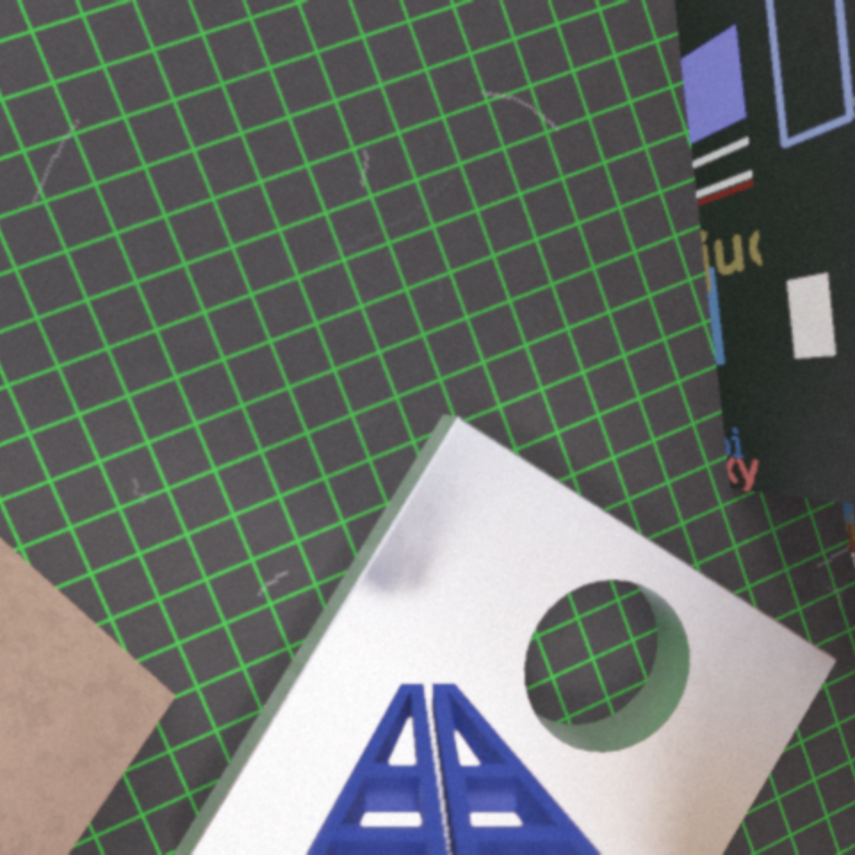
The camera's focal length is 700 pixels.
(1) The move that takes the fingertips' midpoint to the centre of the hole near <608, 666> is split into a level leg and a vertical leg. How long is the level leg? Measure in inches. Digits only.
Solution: 1.7
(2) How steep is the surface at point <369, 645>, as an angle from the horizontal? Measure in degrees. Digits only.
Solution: 0
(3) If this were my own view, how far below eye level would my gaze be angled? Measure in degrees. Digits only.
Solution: 77
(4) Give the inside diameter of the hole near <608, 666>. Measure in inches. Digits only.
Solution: 1.4
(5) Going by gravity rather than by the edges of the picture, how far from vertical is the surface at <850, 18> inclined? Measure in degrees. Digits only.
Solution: 11
